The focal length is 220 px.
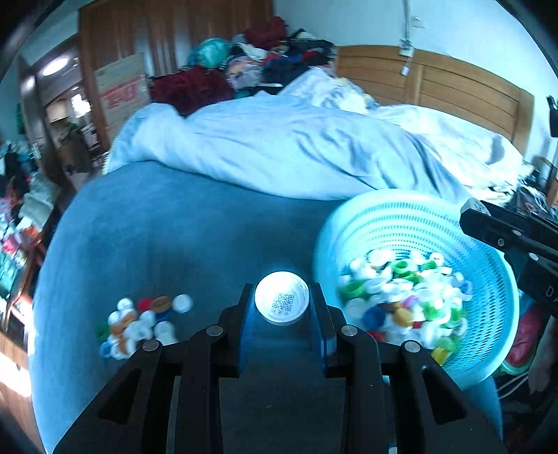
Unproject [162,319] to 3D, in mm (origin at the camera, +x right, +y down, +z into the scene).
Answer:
(-197, 138, 304)

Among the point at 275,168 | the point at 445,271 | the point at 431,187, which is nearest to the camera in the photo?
the point at 445,271

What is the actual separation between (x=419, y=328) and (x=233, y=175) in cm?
56.7

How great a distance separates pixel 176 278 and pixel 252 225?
206 mm

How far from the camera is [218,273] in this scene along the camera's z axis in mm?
385

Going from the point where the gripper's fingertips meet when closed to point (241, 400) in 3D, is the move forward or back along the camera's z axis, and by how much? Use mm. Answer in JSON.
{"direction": "forward", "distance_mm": 87}

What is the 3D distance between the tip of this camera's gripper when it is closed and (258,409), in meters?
0.202

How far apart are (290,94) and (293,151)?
2.840 ft

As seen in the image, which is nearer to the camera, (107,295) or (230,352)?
(230,352)

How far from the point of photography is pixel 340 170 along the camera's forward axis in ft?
1.804

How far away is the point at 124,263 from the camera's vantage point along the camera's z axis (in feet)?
1.344

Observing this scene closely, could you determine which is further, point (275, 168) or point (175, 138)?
point (175, 138)

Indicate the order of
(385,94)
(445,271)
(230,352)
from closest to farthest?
(230,352) < (445,271) < (385,94)

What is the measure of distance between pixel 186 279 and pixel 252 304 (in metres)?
0.319

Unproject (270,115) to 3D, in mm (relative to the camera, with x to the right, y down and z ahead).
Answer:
(-42, -573, 897)

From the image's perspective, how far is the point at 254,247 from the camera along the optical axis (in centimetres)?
43.5

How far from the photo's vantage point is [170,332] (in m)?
0.286

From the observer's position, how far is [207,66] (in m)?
1.222

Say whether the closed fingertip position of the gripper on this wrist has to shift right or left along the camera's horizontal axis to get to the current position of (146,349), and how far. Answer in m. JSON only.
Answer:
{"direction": "left", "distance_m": 0.051}

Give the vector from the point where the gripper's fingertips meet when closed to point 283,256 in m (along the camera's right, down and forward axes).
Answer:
(0.009, 0.002, 0.282)

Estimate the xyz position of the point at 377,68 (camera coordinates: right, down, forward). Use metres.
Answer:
(0.636, -1.085, 0.957)

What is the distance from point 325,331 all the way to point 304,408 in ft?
0.725

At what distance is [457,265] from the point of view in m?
0.320

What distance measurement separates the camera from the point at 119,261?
0.416m

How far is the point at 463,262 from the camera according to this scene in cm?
30.9

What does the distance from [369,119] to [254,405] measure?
81.8 centimetres

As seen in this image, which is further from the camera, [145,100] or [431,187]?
[145,100]
